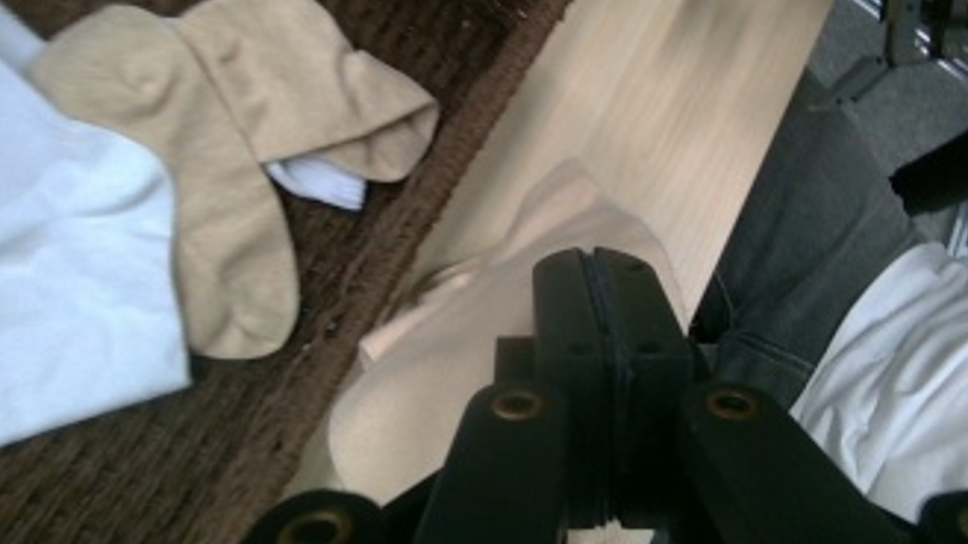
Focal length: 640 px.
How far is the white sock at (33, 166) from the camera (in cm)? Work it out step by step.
True span ≈ 18.0 cm
Edge pixels: (5, 11), (80, 418)
Span in pixels = √((80 − 5)² + (418 − 11)²) = 414 px
Depth = focal length × true span / span in pixels = 640 × 18.0 / 414 = 27.8 cm
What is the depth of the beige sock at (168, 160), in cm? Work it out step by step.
True span ≈ 16.2 cm
Edge pixels: (86, 21), (277, 345)
Span in pixels = √((277 − 86)² + (345 − 21)²) = 376 px
Depth = focal length × true span / span in pixels = 640 × 16.2 / 376 = 27.6 cm
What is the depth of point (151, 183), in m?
0.28
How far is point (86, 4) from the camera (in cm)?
29.6
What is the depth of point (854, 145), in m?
0.49
